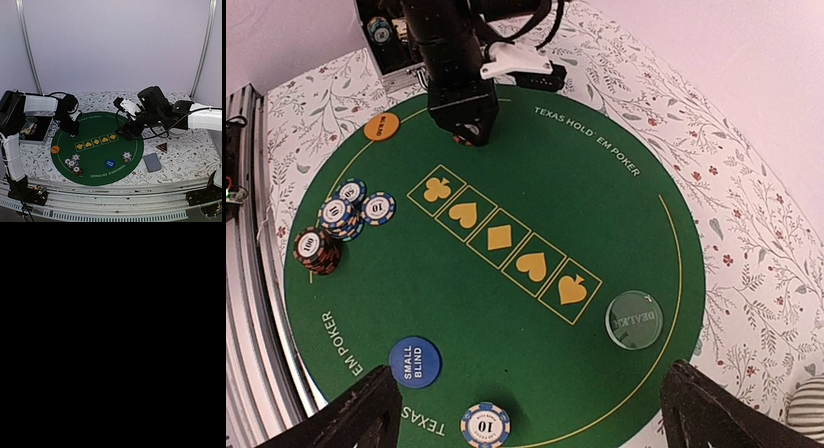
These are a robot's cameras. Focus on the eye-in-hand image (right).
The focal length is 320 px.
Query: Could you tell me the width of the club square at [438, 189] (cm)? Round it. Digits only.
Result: 6
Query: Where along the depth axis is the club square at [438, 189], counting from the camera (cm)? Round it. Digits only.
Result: 34
